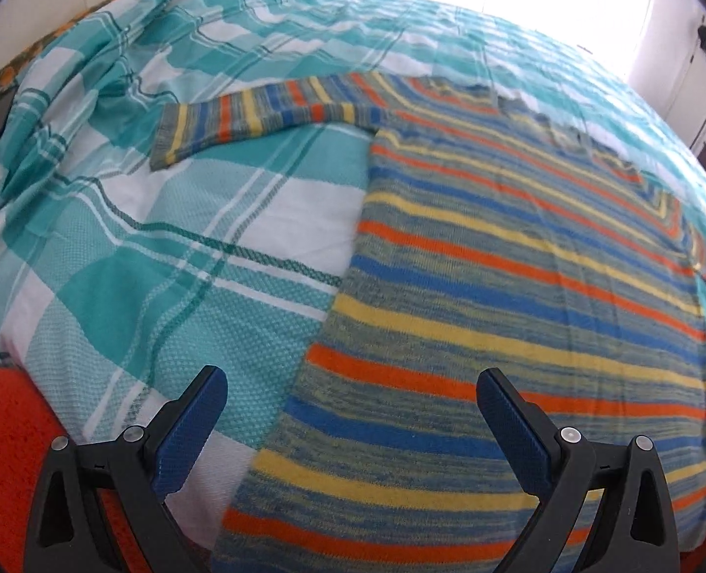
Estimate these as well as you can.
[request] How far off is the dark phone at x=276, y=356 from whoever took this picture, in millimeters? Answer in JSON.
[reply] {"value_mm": null}
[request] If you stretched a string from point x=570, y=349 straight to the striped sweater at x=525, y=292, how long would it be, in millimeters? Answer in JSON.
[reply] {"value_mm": 45}
